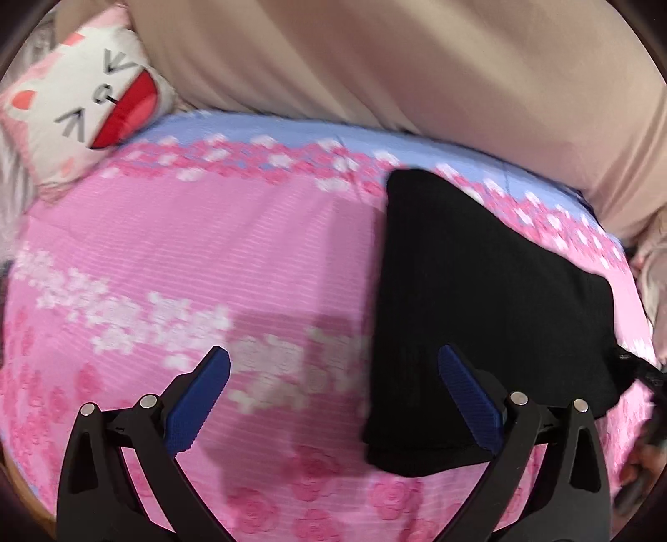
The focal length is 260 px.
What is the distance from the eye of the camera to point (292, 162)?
32.7 centimetres

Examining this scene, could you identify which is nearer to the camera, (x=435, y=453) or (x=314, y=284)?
(x=435, y=453)

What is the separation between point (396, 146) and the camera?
38.5 centimetres

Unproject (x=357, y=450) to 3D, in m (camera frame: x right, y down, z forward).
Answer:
(0.017, 0.122, 0.142)

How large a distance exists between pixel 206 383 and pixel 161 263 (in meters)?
0.179

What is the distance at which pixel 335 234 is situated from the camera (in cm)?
25.4

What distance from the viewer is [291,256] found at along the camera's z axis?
0.763 ft

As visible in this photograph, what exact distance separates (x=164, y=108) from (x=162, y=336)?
0.511 metres

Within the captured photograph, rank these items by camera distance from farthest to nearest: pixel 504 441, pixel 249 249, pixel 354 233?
pixel 354 233, pixel 249 249, pixel 504 441

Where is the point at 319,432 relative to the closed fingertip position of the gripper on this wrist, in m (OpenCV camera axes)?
(-0.009, 0.075, 0.017)

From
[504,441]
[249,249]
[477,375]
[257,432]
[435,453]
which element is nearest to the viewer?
[504,441]

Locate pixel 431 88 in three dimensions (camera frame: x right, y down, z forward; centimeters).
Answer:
(14.1, -26.1, 27.8)

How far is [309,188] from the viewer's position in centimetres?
29.5

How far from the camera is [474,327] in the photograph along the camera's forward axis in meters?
0.157

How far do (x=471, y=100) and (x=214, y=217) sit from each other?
38.0cm

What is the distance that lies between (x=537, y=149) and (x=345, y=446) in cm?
50.9

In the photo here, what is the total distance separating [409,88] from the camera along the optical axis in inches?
11.61

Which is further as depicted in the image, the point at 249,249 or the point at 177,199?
the point at 177,199

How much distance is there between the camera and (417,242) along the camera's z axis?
0.204m

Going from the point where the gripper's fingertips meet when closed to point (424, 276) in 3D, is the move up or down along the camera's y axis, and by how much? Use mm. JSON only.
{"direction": "up", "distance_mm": 30}

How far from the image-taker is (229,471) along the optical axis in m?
0.122

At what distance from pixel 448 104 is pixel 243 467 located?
0.478m

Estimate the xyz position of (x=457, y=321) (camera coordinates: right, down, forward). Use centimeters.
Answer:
(8.6, 3.5, 16.0)

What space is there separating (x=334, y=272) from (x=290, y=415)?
0.125 m

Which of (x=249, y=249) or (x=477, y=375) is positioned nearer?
(x=477, y=375)

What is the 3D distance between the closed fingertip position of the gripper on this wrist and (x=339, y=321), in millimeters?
69

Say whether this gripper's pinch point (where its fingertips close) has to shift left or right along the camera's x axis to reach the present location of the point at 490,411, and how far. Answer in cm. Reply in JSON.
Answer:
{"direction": "right", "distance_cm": 4.8}
